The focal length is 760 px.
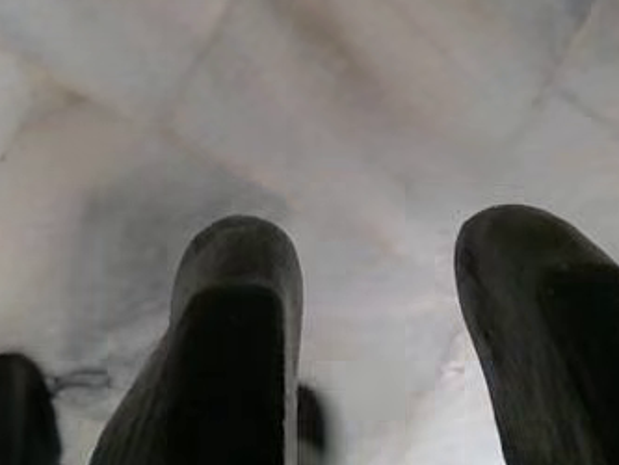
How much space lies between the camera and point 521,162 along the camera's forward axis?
66.3cm

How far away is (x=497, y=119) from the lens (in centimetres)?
66.4

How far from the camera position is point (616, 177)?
66.6cm

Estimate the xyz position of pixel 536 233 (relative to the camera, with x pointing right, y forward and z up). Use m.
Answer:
(0.026, 0.089, 0.000)

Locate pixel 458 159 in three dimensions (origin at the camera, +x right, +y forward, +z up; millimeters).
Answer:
(130, 663, 65)

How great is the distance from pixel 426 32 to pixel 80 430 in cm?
46.6

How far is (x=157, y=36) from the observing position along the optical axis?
26.42 inches

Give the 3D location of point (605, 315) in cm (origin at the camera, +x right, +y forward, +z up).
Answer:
(2.7, 7.1, -0.8)

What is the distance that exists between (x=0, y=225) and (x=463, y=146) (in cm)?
41.8

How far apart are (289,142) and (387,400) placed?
0.240 meters

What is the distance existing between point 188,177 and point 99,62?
134mm

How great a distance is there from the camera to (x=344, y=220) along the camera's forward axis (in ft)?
2.172

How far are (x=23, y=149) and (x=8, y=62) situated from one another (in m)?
0.082

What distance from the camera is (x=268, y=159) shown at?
2.184ft

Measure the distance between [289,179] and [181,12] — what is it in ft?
0.594

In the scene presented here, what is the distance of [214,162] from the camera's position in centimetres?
66.7

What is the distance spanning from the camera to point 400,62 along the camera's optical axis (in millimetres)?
665

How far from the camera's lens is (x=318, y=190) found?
26.12 inches
